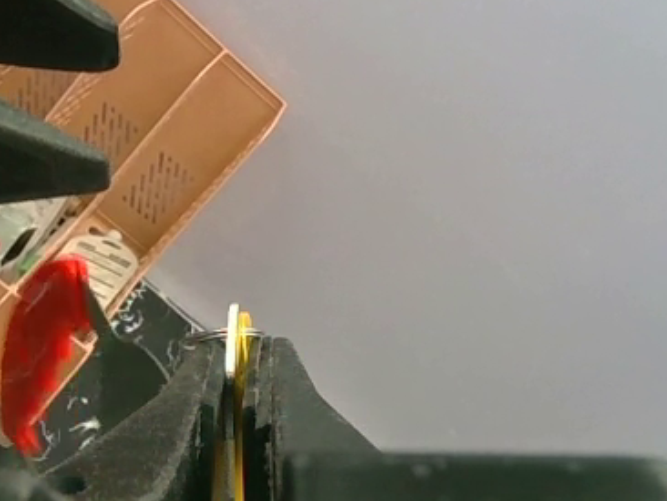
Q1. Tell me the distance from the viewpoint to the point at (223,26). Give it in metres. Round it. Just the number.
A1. 0.73

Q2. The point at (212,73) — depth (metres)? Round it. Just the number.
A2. 0.71

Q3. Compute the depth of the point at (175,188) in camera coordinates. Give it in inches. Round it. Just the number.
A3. 31

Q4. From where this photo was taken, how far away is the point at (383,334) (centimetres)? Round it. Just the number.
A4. 85

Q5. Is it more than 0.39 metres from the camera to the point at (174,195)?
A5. yes

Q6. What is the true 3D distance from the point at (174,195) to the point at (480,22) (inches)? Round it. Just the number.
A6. 14

